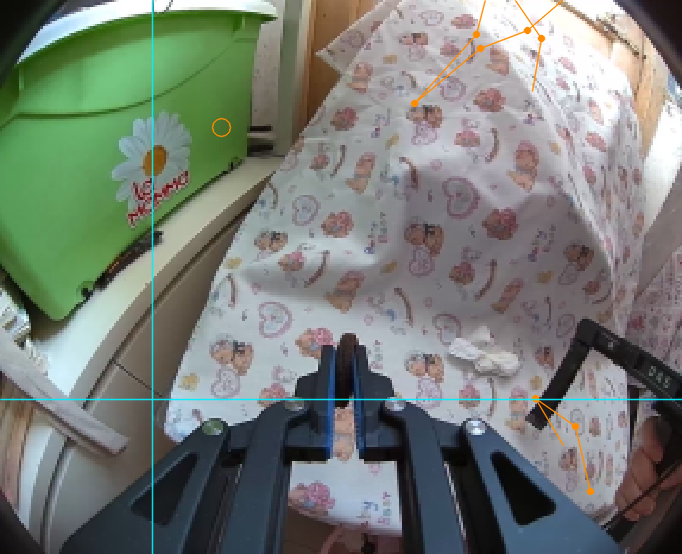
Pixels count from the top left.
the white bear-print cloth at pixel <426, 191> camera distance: 21cm
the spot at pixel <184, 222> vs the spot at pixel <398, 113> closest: the spot at pixel <398, 113>
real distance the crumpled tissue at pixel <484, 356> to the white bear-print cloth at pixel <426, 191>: 16cm
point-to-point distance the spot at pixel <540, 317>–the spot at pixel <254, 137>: 51cm
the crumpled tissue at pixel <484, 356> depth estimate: 21cm
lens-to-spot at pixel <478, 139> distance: 18cm
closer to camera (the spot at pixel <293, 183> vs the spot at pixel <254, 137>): the spot at pixel <293, 183>
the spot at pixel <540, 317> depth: 22cm
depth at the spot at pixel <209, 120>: 25cm
